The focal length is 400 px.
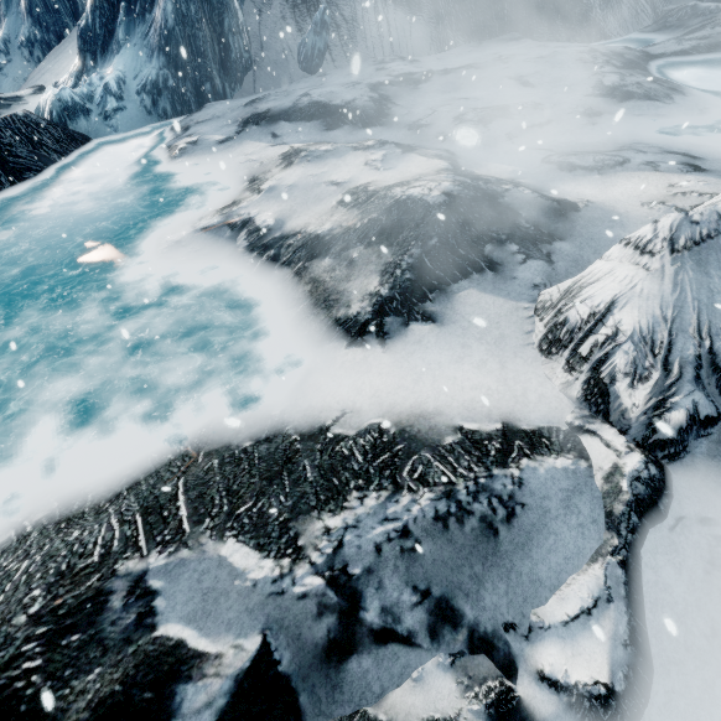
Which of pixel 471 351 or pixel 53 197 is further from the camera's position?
pixel 53 197

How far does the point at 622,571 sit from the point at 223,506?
10.1 ft

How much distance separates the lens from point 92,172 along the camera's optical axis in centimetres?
1269

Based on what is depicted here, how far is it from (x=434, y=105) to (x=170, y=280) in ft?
31.4

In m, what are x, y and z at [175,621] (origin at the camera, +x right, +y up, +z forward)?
(-1.17, -1.65, 2.49)

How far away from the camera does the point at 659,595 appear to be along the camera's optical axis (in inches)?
108

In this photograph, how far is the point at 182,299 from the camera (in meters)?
6.59

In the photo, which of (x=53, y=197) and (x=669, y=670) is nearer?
(x=669, y=670)

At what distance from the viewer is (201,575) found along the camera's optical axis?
2.73m

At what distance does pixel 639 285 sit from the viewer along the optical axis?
393cm

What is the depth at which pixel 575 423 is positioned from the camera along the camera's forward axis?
3733mm

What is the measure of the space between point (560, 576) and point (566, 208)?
18.1 feet

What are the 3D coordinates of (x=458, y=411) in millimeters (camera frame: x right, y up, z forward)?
(1013, -532, 4016)

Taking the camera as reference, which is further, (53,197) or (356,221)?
(53,197)

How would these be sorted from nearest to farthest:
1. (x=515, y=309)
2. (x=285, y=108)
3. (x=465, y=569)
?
(x=465, y=569) → (x=515, y=309) → (x=285, y=108)

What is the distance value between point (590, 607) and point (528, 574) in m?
0.42

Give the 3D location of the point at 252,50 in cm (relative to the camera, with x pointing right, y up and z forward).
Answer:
(-449, 1292, 1702)

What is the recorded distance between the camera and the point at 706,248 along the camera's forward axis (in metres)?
3.90

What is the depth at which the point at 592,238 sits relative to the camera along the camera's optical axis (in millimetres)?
5731

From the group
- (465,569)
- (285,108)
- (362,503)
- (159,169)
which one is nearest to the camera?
(465,569)

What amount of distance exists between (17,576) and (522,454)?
399cm

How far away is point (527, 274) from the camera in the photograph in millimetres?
5303

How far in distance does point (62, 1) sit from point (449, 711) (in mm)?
34528
